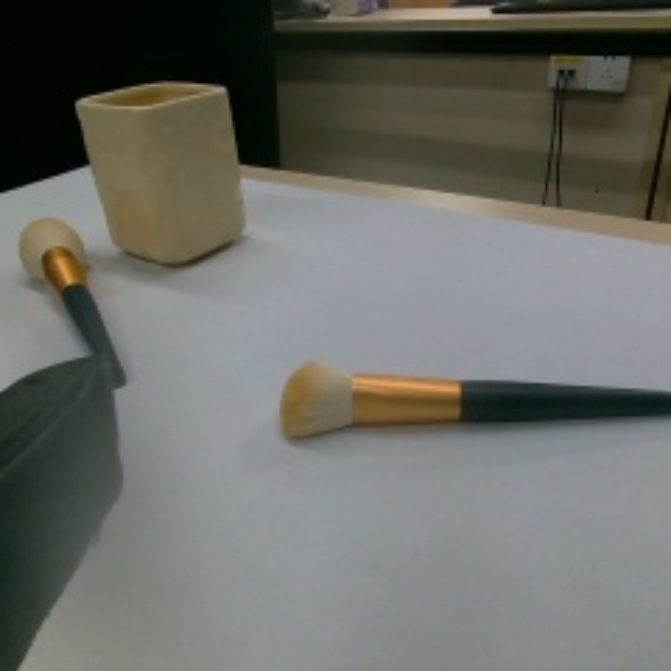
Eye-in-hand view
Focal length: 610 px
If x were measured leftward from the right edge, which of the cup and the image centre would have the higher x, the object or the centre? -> the object
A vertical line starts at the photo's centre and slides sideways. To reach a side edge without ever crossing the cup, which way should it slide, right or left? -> right
